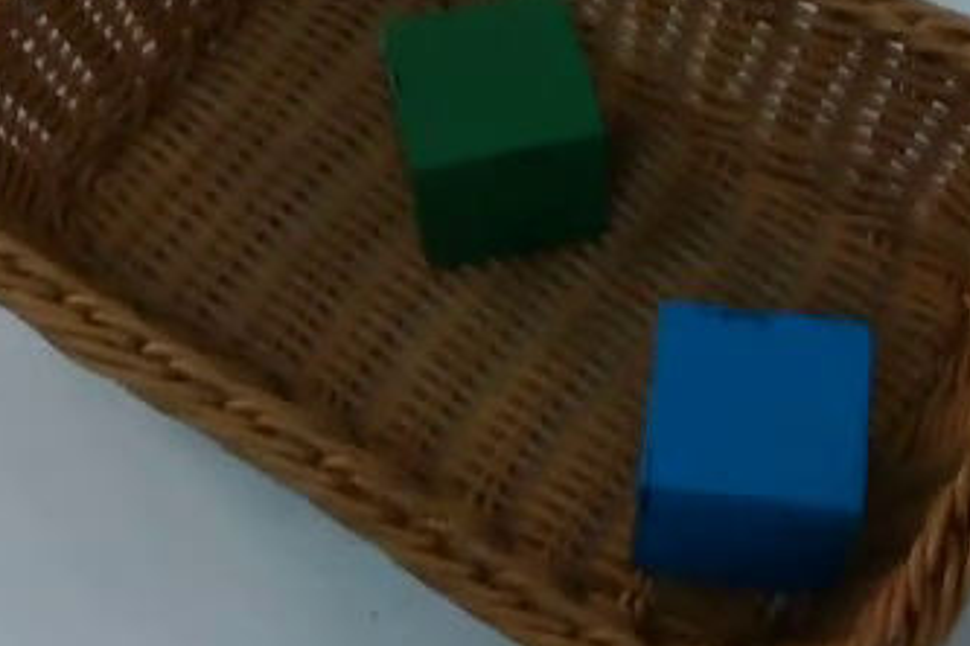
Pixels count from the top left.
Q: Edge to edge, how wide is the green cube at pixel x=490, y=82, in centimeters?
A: Maybe 4.9 cm.
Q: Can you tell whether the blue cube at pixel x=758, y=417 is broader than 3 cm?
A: yes
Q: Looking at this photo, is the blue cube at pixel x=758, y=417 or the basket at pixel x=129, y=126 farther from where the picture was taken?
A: The farther one is the basket.
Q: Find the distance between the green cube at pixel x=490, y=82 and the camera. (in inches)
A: Maybe 17.5 in.
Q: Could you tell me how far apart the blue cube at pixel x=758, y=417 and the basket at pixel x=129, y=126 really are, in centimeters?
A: Roughly 20.9 cm.
